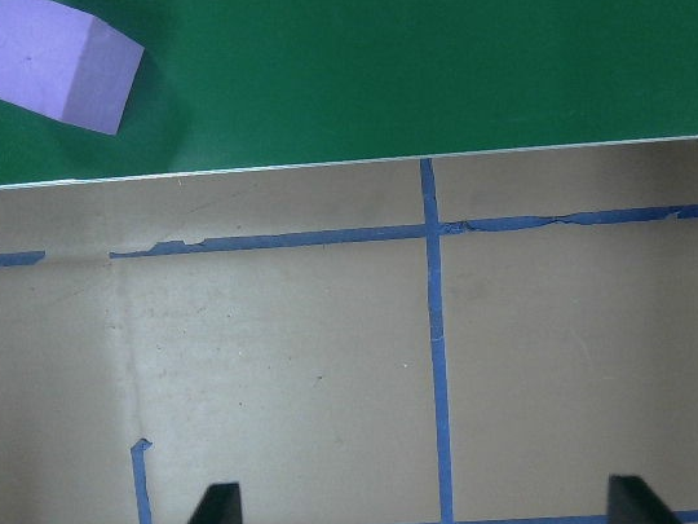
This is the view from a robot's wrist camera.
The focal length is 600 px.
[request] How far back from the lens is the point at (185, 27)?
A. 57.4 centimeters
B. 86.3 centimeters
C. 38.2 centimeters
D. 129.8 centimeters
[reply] C.
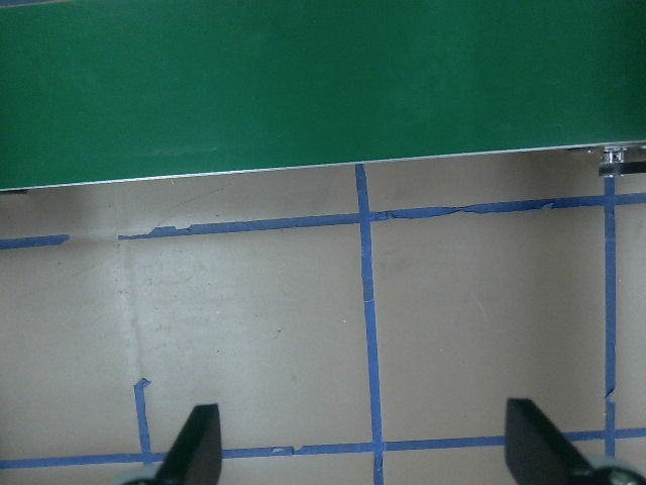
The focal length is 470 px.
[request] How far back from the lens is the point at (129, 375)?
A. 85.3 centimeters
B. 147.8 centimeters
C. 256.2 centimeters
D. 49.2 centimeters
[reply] D.
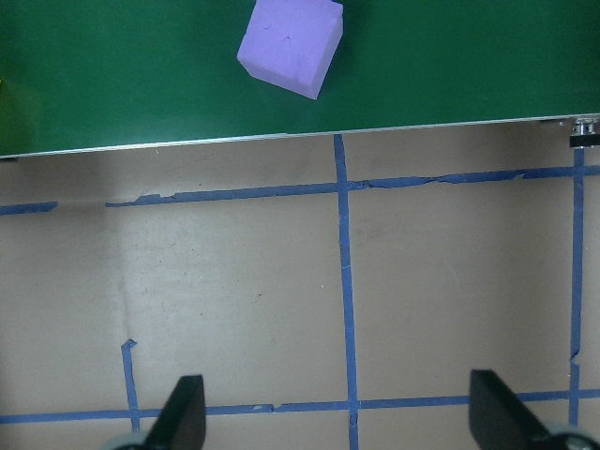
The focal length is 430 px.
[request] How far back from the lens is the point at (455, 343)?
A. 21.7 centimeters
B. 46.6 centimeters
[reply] B.
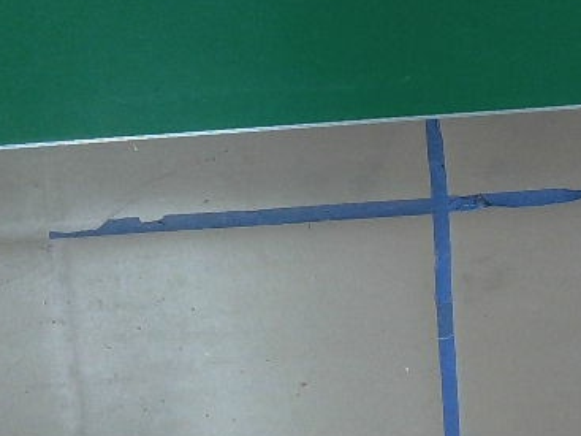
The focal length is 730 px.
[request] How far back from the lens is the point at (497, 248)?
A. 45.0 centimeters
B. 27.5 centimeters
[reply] A.
